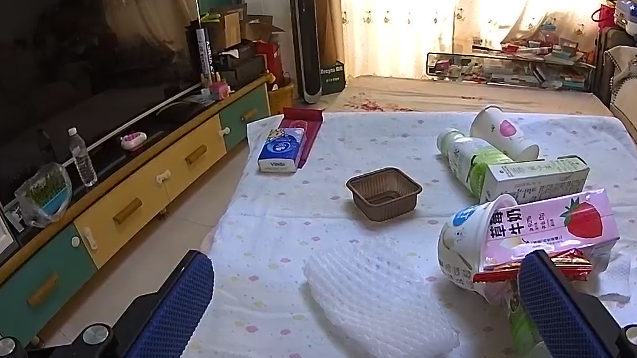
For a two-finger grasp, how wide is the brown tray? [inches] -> roughly 3.0 inches
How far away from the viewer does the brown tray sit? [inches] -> roughly 17.8 inches
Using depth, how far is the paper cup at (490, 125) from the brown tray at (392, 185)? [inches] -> roughly 6.0 inches
